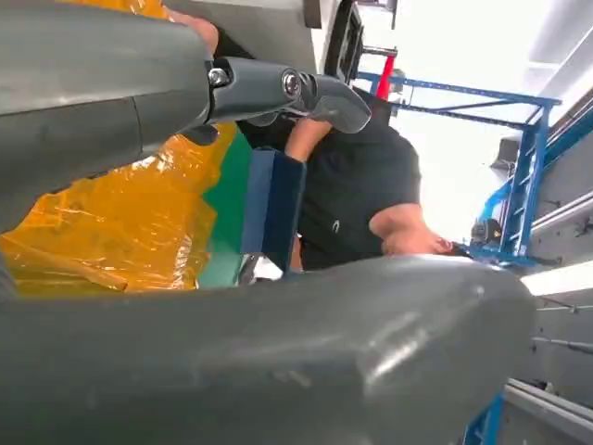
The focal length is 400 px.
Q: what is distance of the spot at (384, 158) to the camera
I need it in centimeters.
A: 105.5
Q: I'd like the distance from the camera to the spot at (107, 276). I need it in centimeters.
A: 42.0
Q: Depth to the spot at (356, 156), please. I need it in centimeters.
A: 106.0
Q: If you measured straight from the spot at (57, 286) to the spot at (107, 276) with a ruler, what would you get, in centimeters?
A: 6.9
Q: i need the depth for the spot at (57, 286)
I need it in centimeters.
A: 35.3
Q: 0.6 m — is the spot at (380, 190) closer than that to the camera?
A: Nope
